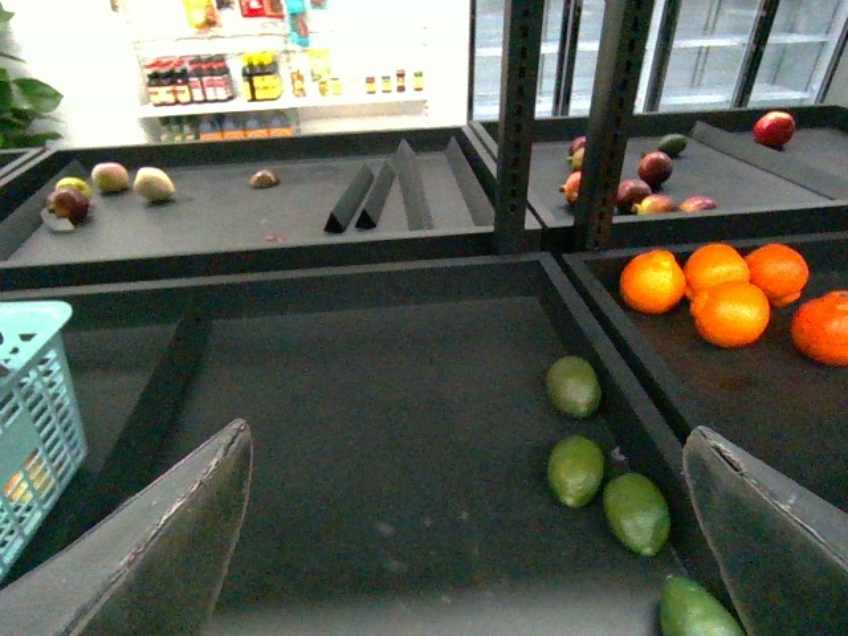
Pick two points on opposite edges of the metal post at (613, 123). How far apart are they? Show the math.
Physical size ~ 5.9 cm
Edge pixels: (589, 119), (628, 126)
Size in the image = sqrt((628 - 589)**2 + (126 - 119)**2) = 40 px
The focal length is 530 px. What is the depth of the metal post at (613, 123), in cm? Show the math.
Distance = focal length * physical size / size in the image = 530 * 5.9 / 40 = 78.2 cm
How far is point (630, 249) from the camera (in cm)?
89.3
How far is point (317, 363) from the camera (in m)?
0.77
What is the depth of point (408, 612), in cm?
47.5
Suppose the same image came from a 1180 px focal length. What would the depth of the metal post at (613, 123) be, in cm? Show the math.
Distance = focal length * physical size / size in the image = 1180 * 5.9 / 40 = 174.1 cm
